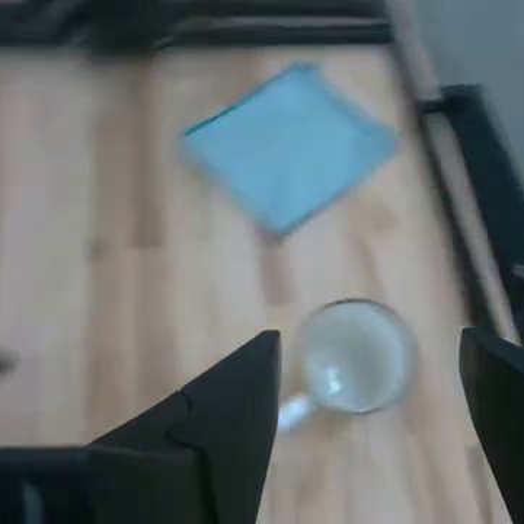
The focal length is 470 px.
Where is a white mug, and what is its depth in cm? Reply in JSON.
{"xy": [355, 341], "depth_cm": 38.2}
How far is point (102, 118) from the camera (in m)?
0.569
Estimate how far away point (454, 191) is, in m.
0.587
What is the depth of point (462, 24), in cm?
203.1
